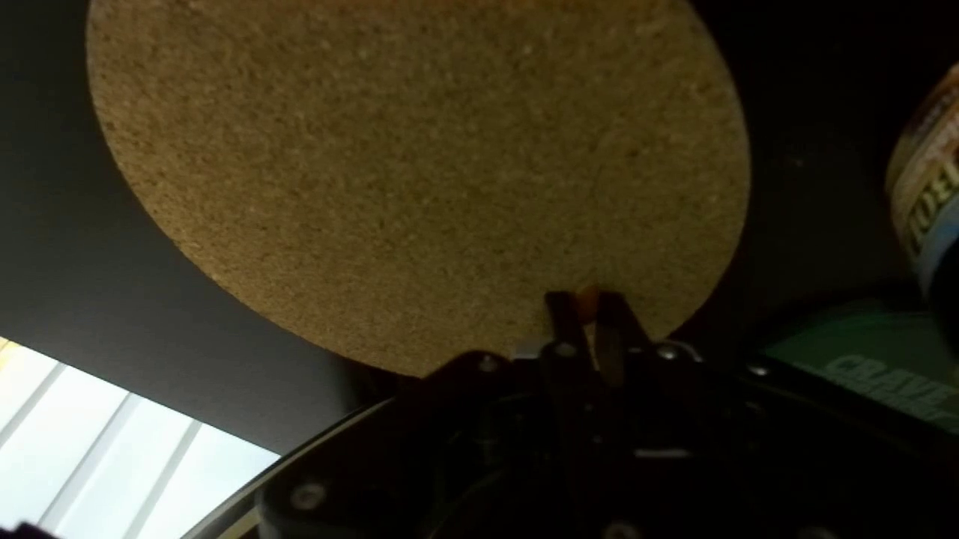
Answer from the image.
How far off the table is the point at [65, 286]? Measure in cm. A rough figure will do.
0
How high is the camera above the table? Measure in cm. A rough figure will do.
12
